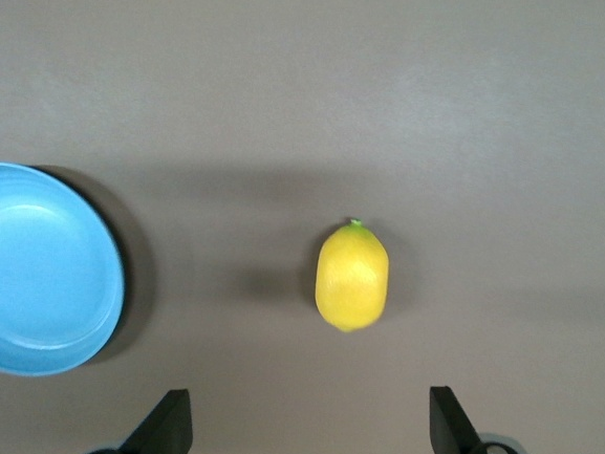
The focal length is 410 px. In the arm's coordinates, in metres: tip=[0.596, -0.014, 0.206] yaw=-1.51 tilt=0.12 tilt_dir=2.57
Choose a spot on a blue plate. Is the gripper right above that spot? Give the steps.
Blue plate: at (61, 268)
Where the gripper would land: (335, 282)
Gap right in the picture ≈ -0.257 m
Gap up in the picture ≈ -0.004 m
Picture right, in the arm's axes = (cos(yaw), sin(yaw)) = (cos(-1.51), sin(-1.51)) = (0.061, -0.998)
Picture up, in the arm's axes = (-sin(yaw), cos(yaw)) = (0.998, 0.061)
Move = gap right × picture right + gap up × picture up = -0.257 × (0.061, -0.998) + (-0.004) × (0.998, 0.061) = (-0.020, 0.256) m
New position = tip + move = (0.596, -0.014) + (-0.020, 0.256) = (0.576, 0.242) m
Length of the move = √((-0.020)² + 0.256²) = 0.257 m
Lined up (within 0.02 m)? 0.257 ≥ 0.02, so no
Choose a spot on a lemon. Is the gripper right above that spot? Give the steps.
Lemon: at (352, 266)
Where the gripper would land: (335, 282)
Gap right in the picture ≈ 0.014 m
Gap up in the picture ≈ 0.012 m
Picture right, in the arm's axes = (cos(yaw), sin(yaw)) = (cos(-1.51), sin(-1.51)) = (0.061, -0.998)
Picture up, in the arm's axes = (-sin(yaw), cos(yaw)) = (0.998, 0.061)
Move = gap right × picture right + gap up × picture up = 0.014 × (0.061, -0.998) + 0.012 × (0.998, 0.061) = (0.013, -0.013) m
New position = tip + move = (0.596, -0.014) + (0.013, -0.013) = (0.609, -0.027) m
Length of the move = √(0.013² + (-0.013)²) = 0.018 m
Lined up (within 0.02 m)? 0.018 < 0.02, so yes
